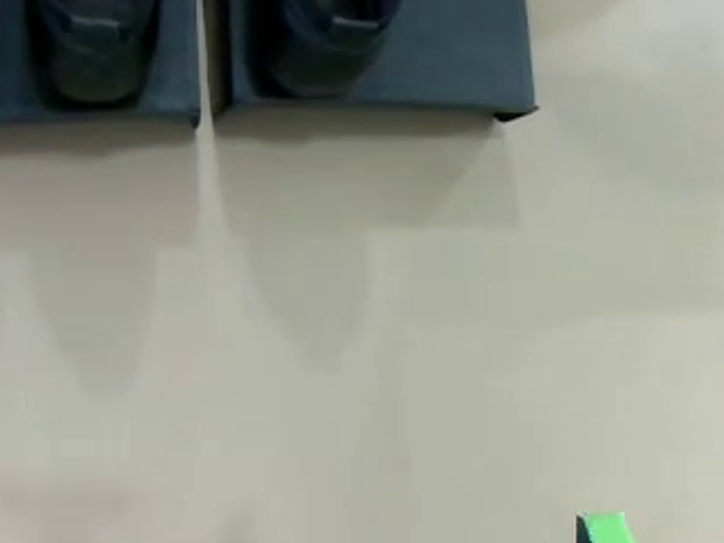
[INFO] depth at the point at (687, 265) (cm): 62.8
[INFO] distance camera to the point at (175, 396) (cm): 48.0
[INFO] the point at (290, 137) z distance from camera (cm): 55.2
[INFO] the point at (625, 40) z-depth (cm): 67.9
[INFO] viewer distance to the point at (327, 129) (cm): 56.2
[INFO] depth to the point at (91, 332) (cm): 47.5
[INFO] the point at (129, 281) camera distance (cm): 49.1
[INFO] the point at (175, 396)–the point at (91, 332) distance (cm): 6.6
